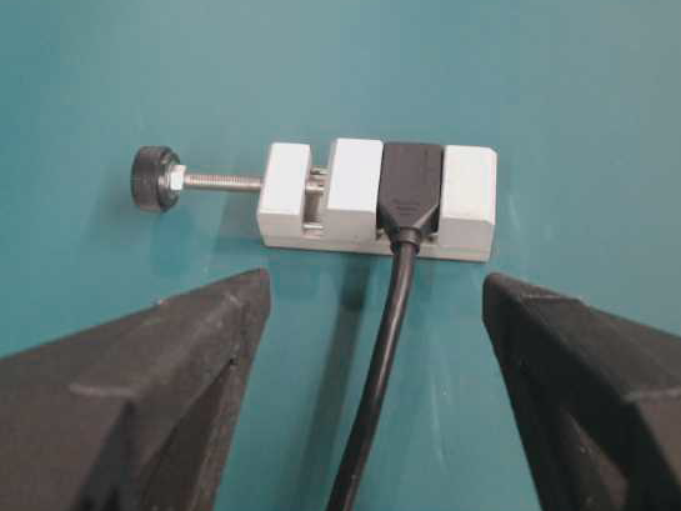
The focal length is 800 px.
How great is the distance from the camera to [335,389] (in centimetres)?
20.1

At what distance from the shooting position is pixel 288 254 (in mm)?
222

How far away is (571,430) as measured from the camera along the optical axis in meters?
0.112

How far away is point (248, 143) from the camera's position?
24.2 centimetres

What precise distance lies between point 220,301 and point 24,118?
164 mm

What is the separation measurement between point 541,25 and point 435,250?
0.098 metres

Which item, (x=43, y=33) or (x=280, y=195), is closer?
(x=280, y=195)

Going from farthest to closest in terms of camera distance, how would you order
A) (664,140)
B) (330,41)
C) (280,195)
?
(330,41) → (664,140) → (280,195)

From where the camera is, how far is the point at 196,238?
226mm

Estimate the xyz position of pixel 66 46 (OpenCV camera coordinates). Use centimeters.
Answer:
(-9.2, -7.0, 26.7)

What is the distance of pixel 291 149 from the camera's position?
0.217m

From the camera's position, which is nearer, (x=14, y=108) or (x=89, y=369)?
(x=89, y=369)

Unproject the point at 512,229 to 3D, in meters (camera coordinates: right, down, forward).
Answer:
(0.048, -0.007, 0.222)

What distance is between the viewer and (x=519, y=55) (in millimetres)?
254

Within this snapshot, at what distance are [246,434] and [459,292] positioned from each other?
6.6 cm

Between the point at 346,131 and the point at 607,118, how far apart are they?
7.9cm

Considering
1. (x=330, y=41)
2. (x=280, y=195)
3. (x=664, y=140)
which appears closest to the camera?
(x=280, y=195)

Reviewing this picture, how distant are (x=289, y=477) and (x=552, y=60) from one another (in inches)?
6.04

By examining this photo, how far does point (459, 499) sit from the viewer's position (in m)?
0.186

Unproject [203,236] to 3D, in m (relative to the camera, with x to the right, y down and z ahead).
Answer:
(-0.039, -0.005, 0.226)

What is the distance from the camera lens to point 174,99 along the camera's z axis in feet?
0.829

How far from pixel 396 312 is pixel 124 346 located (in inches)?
4.14

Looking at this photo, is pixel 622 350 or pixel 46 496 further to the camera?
pixel 622 350
